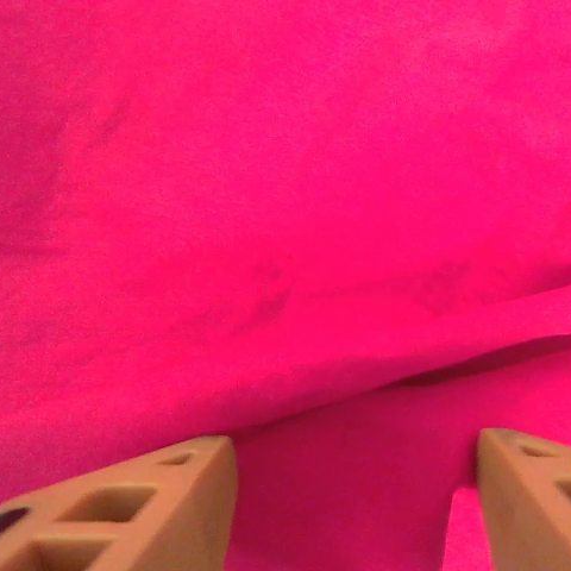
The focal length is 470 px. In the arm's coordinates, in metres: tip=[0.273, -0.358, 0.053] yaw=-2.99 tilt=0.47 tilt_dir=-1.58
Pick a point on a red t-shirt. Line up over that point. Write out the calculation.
Red t-shirt: at (338, 234)
Spot straight below the gripper: (348, 436)
Gap right in the image ≈ -0.002 m
Gap up in the image ≈ 0.046 m
Image right, in the arm's axes = (cos(yaw), sin(yaw)) = (cos(-2.99), sin(-2.99)) = (-0.989, -0.151)
Image up, in the arm's axes = (-sin(yaw), cos(yaw)) = (0.151, -0.989)
Move = gap right · image right + gap up · image up = -0.002 · (-0.989, -0.151) + 0.046 · (0.151, -0.989) = (0.009, -0.045) m
New position = tip + move = (0.273, -0.358) + (0.009, -0.045) = (0.282, -0.403) m
Distance to move = √(0.009² + (-0.045)²) = 0.046 m
Lined up already (within 0.02 m)? 0.046 ≥ 0.02, so no
